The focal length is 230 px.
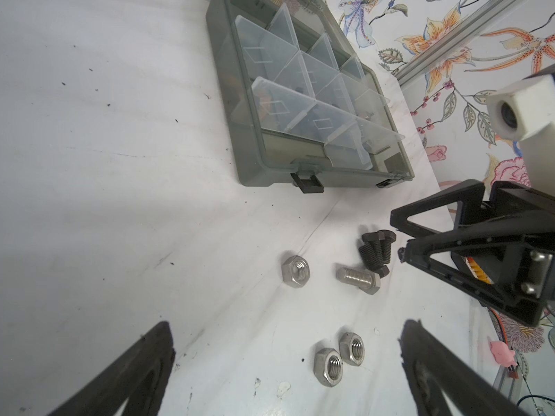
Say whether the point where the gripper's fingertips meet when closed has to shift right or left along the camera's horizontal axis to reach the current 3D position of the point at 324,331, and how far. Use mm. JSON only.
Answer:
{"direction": "right", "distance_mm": 41}

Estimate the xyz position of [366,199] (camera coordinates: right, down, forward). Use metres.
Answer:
(0.134, -0.012, 0.345)

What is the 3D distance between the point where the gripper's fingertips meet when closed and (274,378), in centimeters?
11.1

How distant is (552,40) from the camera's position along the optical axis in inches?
18.86

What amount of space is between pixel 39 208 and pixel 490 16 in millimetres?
898

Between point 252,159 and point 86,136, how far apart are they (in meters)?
0.11

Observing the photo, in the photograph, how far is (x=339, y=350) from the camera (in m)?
0.23

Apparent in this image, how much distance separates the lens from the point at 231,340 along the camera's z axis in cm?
17.0

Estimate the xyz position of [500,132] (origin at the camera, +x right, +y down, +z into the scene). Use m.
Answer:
(0.159, -0.050, 0.156)

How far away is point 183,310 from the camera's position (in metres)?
0.16

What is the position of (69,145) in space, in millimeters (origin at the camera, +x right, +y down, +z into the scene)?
(-128, -36, 149)

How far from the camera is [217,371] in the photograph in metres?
0.16

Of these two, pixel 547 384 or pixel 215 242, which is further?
pixel 547 384

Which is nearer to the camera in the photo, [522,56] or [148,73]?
[148,73]

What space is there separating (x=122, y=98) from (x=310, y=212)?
0.628 ft

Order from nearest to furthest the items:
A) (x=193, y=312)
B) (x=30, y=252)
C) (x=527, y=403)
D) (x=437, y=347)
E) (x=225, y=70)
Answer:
(x=437, y=347)
(x=30, y=252)
(x=193, y=312)
(x=225, y=70)
(x=527, y=403)

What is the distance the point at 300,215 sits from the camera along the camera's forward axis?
0.820ft

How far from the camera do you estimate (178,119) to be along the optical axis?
199mm

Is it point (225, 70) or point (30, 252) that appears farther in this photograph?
point (225, 70)

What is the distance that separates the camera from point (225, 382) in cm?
15.9

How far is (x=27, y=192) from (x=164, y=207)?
2.65 inches

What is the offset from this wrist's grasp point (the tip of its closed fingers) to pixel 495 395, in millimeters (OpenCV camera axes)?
(52, -4, -37)

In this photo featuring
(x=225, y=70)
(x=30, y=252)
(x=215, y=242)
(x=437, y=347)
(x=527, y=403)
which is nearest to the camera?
(x=437, y=347)

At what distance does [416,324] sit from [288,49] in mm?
250

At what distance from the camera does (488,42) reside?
0.56 m

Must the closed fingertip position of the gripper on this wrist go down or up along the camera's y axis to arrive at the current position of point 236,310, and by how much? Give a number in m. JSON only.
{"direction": "down", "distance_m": 0.023}

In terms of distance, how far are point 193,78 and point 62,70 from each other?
9.4cm
